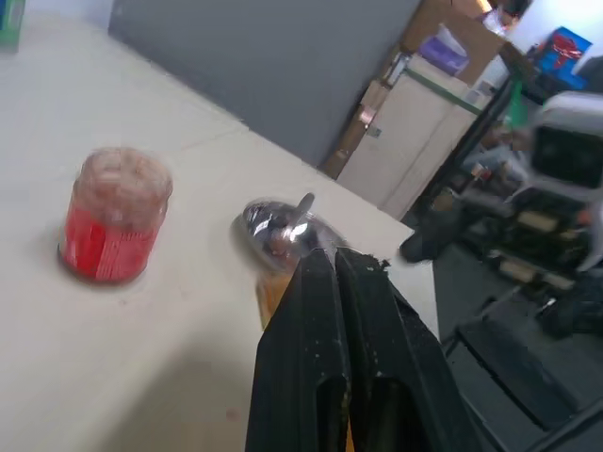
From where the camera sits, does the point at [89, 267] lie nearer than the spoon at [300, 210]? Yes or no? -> Yes.
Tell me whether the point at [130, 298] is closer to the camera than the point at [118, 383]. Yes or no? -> No.
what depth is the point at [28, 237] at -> ~24.8 centimeters.
